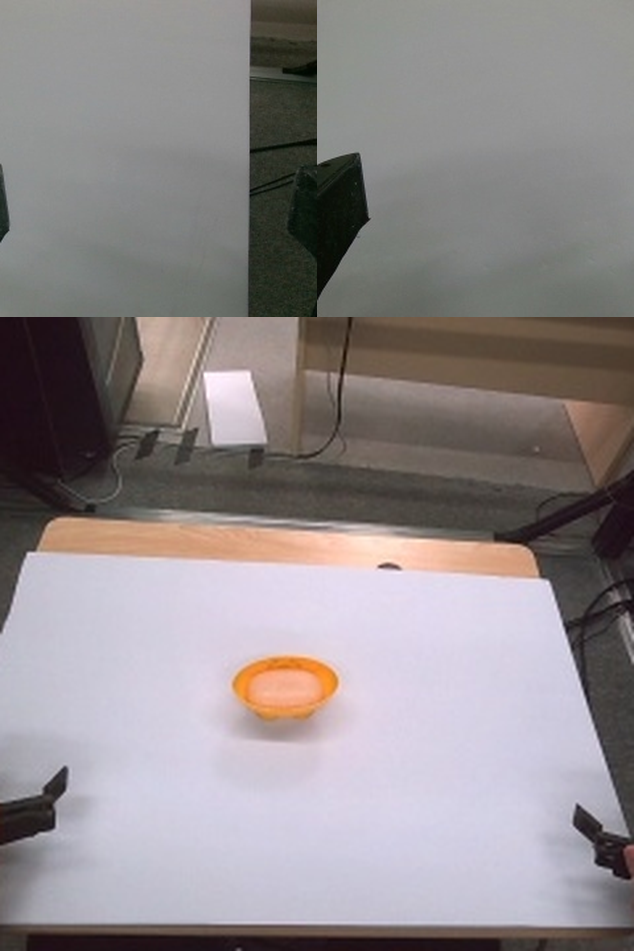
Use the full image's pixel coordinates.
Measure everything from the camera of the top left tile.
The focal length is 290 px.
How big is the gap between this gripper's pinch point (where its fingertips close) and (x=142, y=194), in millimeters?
26

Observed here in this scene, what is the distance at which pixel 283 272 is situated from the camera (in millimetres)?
776

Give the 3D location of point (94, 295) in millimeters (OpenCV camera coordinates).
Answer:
(-25, 53, 108)

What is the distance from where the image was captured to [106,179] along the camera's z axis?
0.466ft

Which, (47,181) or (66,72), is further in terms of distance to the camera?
(66,72)

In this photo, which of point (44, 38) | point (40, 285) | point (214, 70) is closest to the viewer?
point (40, 285)

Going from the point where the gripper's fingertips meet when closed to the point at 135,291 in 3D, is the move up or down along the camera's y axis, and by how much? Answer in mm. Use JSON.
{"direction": "down", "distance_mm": 44}

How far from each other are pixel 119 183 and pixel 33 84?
0.109 metres

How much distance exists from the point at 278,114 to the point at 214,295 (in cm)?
110.9

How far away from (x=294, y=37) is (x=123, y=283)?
60.62 inches

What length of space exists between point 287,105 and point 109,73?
109.1 cm

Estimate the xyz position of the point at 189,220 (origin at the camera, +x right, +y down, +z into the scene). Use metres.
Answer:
(0.013, 0.027, 0.128)

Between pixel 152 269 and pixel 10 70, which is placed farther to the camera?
pixel 10 70

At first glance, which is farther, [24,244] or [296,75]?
[296,75]

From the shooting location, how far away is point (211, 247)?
0.392 feet

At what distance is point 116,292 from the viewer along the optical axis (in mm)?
109

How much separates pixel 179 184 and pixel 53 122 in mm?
86

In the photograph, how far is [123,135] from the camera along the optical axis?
0.525ft

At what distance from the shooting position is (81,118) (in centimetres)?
17.0

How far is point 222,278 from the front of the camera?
4.45 inches

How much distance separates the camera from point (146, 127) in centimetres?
16.3

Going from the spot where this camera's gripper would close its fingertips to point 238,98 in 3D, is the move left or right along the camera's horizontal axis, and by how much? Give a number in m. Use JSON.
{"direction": "right", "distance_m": 0.052}

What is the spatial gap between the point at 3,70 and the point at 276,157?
3.067 ft

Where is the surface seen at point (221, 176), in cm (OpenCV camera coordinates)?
(2.9, 0.8, 14.1)

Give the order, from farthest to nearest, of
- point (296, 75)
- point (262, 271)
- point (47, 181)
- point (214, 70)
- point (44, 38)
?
point (296, 75), point (262, 271), point (44, 38), point (214, 70), point (47, 181)

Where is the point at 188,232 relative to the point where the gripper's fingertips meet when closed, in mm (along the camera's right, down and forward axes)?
(17, 25, 11)

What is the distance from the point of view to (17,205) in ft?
0.436
